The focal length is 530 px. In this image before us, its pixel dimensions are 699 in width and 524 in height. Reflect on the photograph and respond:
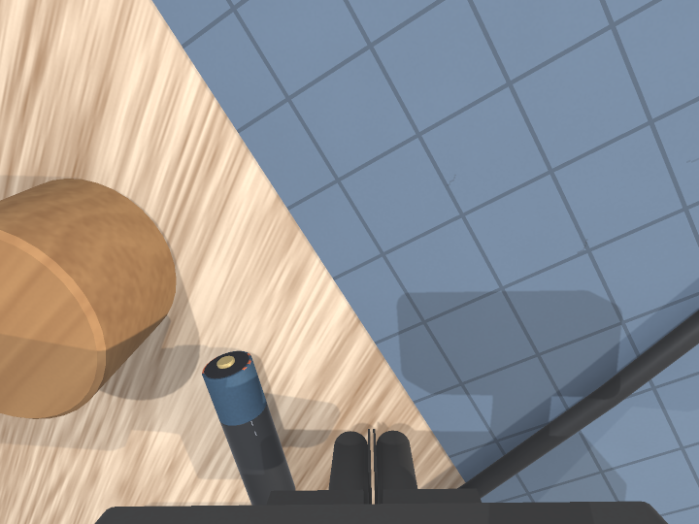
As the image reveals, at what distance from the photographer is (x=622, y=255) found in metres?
0.127

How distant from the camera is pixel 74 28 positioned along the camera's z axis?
12.4 cm

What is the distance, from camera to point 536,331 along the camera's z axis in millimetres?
138

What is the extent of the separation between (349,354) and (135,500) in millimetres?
103

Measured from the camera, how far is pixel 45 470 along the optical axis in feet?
0.619

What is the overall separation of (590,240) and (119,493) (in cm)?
17.5

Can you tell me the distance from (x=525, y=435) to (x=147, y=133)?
0.131 meters

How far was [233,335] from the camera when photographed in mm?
153

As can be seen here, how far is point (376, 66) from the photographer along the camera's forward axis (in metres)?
0.117

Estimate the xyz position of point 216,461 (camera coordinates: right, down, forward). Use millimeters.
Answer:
(-44, 66, 175)

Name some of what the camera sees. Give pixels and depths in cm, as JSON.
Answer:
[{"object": "battery", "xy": [248, 425], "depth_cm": 14.8}, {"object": "cylinder", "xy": [75, 293], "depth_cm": 10.9}]

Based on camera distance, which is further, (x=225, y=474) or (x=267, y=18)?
(x=225, y=474)

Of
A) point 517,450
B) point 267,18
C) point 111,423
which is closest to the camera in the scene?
point 267,18

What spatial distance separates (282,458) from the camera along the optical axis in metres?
0.159

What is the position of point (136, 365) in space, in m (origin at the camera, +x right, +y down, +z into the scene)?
(-0.066, 0.032, 0.163)

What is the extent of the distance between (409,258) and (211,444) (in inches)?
3.66

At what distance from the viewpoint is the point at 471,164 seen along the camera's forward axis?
123 mm

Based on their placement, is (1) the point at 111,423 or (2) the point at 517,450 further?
(1) the point at 111,423
